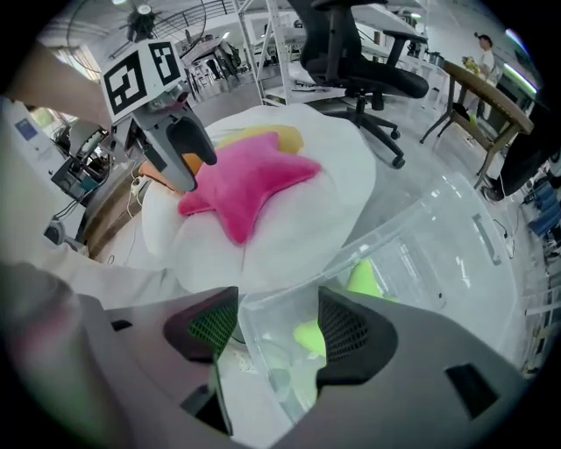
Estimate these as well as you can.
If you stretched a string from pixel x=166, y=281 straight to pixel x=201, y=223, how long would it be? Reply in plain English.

It's about 9.6 inches.

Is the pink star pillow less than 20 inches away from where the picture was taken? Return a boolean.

true

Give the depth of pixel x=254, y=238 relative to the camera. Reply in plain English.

About 10.5 inches.

